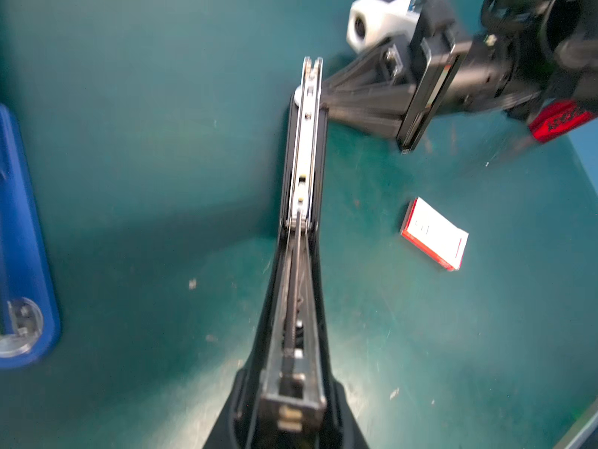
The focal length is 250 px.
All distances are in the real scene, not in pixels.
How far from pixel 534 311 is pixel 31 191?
482mm

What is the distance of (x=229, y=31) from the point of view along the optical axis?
244 millimetres

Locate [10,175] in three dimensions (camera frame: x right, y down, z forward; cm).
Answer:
(-17.8, -2.9, 14.4)

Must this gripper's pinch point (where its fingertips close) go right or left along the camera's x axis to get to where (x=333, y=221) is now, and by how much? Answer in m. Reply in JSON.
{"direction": "right", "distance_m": 0.038}

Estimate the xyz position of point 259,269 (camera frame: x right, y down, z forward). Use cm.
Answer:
(-3.2, 3.4, 19.5)

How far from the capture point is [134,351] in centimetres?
15.1

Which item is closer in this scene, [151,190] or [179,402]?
[179,402]

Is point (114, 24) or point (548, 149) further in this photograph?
point (548, 149)

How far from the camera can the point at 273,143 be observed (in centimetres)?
23.0

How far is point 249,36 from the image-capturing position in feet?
0.824

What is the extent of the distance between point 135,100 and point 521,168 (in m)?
0.466

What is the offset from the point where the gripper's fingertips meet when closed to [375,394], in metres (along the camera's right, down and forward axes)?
(0.070, 0.075, 0.114)

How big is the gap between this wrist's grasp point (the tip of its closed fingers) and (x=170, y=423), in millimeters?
112

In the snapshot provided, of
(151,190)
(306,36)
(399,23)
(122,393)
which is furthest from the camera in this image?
(306,36)

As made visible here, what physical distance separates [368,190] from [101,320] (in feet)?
0.788

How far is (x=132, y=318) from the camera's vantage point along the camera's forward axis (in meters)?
0.155

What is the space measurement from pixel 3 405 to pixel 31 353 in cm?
2.9

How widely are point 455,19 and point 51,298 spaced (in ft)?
1.031

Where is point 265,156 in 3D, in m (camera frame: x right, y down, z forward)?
(-0.031, -0.056, 0.223)

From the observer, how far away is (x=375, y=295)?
230mm

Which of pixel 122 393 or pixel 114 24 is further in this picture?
pixel 114 24

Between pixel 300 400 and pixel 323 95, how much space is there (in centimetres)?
21.9

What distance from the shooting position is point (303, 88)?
0.688 feet

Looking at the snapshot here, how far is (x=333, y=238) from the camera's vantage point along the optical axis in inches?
8.97

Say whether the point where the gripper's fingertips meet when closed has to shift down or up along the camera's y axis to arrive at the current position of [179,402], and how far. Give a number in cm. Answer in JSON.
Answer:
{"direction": "down", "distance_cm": 5.3}

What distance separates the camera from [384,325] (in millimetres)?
225

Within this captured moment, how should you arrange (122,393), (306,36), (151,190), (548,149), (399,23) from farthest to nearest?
(548,149) → (306,36) → (399,23) → (151,190) → (122,393)
